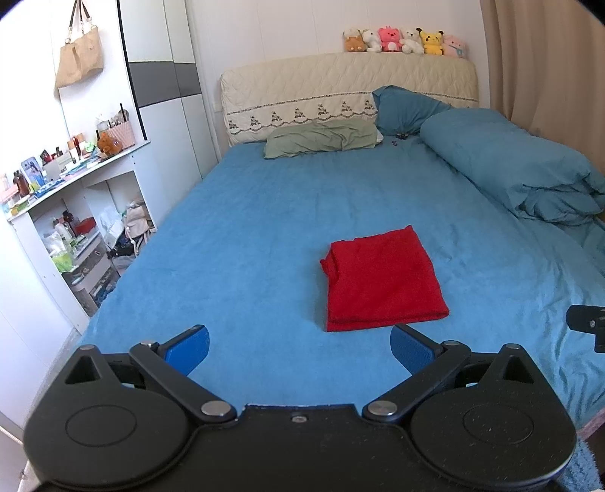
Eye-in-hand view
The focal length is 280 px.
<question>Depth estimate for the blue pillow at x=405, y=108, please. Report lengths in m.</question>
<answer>Depth: 1.434m.</answer>
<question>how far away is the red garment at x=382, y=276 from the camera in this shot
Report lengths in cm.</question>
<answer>It's 55.4cm away.</answer>
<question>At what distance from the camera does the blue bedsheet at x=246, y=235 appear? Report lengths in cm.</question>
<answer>77.7cm or so.</answer>
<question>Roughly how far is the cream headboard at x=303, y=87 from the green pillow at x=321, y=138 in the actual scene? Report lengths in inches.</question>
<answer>Straight line: 20.4in.</answer>
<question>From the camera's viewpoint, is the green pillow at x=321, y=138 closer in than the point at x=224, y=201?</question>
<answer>Nope.</answer>
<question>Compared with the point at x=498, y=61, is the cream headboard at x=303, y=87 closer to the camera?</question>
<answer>Nope.</answer>
